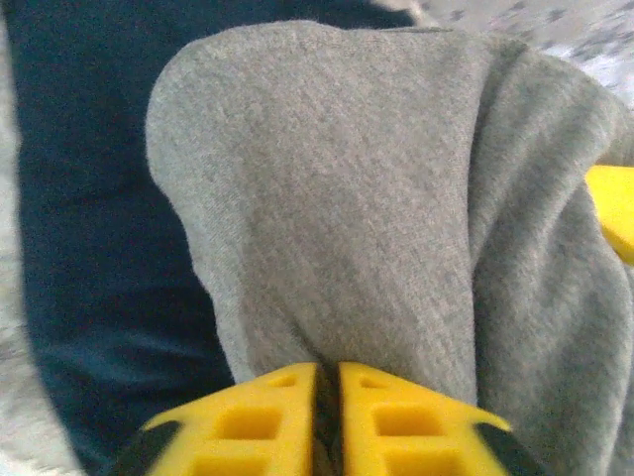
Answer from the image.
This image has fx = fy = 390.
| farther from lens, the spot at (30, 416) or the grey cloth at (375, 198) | spot at (30, 416) |
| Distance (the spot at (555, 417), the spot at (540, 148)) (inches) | 3.0 |
